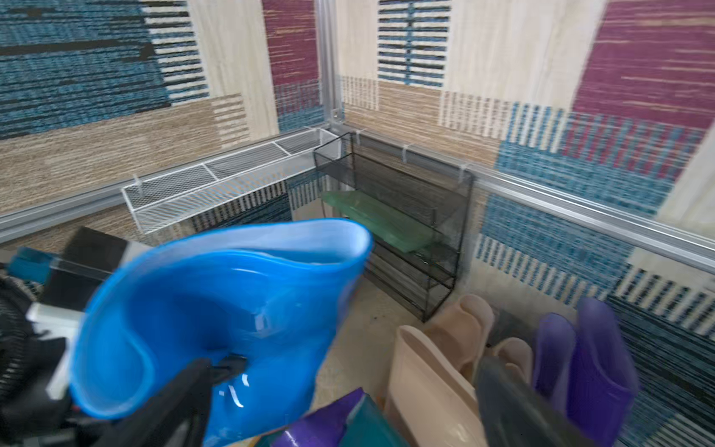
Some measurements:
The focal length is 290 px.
Please report the distance between the lens and the surface at x=263, y=398. Answer: 25.4 cm
Q: distance between the surface at x=210, y=59 and the surface at x=263, y=398? Answer: 54.3 cm
How far is the surface at x=226, y=107 from where the picture was taken? Answer: 57.4 cm
Is the surface at x=678, y=171 farther from the camera than the surface at x=210, y=59? Answer: no
